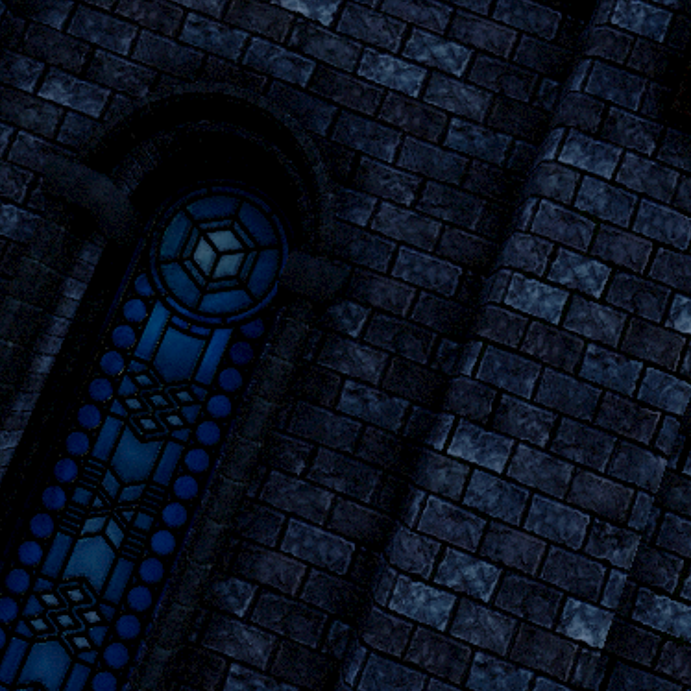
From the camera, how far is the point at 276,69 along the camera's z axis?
10.3ft

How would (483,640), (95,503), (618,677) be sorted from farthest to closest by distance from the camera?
(95,503) > (618,677) > (483,640)

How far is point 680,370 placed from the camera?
284 centimetres

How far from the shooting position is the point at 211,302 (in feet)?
11.3

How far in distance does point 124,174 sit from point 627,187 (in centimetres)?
248

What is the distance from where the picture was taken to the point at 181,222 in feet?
11.5

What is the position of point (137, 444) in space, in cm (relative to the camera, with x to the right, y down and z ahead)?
(-121, 57, 336)

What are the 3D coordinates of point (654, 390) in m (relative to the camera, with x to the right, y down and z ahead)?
(1.43, 0.21, 2.82)

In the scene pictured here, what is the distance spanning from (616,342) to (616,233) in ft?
1.70

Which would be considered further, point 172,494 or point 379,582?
point 172,494

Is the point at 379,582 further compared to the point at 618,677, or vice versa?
the point at 618,677

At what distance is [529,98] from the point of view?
322 cm

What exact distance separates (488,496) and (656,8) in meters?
2.51

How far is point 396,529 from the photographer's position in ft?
9.34

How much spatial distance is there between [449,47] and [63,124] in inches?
82.3

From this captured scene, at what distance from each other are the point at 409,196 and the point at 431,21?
0.98 m

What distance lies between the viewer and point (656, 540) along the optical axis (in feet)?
10.0

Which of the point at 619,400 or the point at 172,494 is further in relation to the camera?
the point at 172,494

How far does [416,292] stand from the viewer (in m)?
3.09

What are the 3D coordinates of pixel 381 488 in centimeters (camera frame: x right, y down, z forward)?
(18, 72, 298)

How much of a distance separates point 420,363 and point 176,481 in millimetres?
1551

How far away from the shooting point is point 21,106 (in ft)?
9.98

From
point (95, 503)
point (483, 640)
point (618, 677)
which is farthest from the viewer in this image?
point (95, 503)
